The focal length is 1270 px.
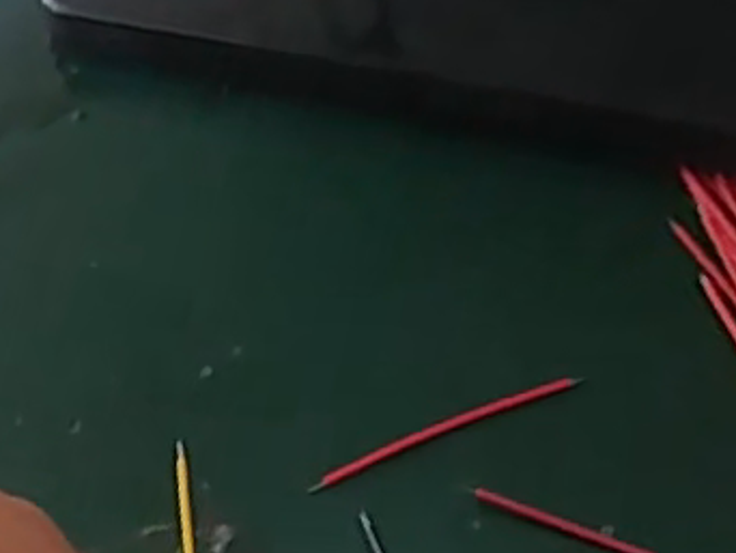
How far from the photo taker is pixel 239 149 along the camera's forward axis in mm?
264

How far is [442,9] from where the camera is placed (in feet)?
0.87

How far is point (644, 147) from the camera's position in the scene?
23.9 centimetres

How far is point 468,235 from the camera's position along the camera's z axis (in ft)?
0.84

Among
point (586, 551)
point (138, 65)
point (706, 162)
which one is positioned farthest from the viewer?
point (138, 65)

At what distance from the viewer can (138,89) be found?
26.5 cm

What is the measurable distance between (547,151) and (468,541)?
8.3 cm

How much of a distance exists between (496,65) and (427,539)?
9.9 centimetres

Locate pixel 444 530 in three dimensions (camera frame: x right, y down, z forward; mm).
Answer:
(11, 38, 193)

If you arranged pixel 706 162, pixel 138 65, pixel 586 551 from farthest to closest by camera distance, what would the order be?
pixel 138 65 > pixel 706 162 > pixel 586 551

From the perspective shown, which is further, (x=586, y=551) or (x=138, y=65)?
(x=138, y=65)

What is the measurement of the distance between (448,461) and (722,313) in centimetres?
5.5

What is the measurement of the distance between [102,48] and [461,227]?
0.08 metres

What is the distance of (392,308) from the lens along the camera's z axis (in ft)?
0.90

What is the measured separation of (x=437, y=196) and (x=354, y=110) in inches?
0.95

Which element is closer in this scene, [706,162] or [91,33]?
[706,162]

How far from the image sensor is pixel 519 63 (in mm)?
249

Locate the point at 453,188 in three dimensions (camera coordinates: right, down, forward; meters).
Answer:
(0.016, -0.017, 0.253)

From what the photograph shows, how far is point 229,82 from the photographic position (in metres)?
0.26

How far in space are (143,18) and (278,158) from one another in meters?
0.04

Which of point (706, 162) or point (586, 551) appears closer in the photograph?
point (586, 551)

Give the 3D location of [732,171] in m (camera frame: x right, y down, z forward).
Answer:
(0.065, -0.019, 0.239)

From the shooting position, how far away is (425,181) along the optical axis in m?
0.26
